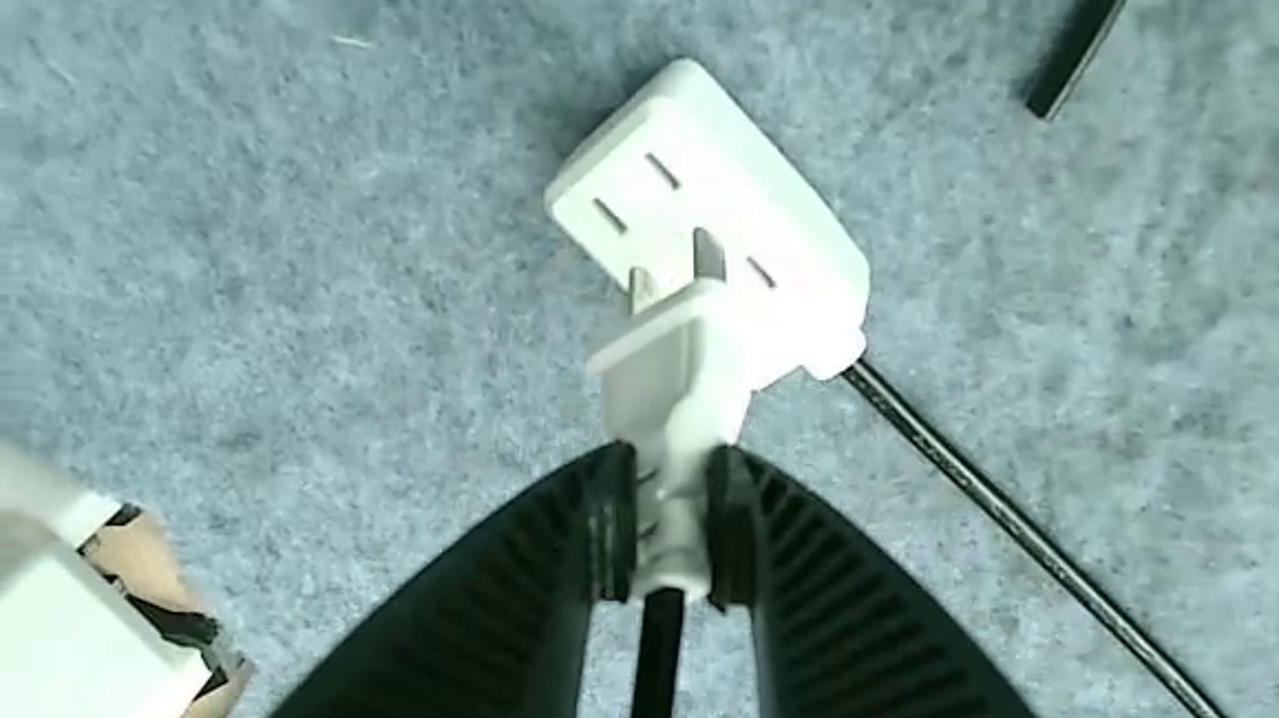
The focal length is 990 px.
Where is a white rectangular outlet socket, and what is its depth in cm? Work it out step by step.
Location: (679, 164)
Edges: (607, 122), (847, 363)
Span in pixels = √((847 - 607)² + (363 - 122)²) = 340 px
True span ≈ 5.4 cm
Depth = focal length × true span / span in pixels = 990 × 5.4 / 340 = 15.7 cm
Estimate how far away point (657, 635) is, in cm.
11.1
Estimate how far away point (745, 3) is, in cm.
15.2
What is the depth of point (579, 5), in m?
0.156
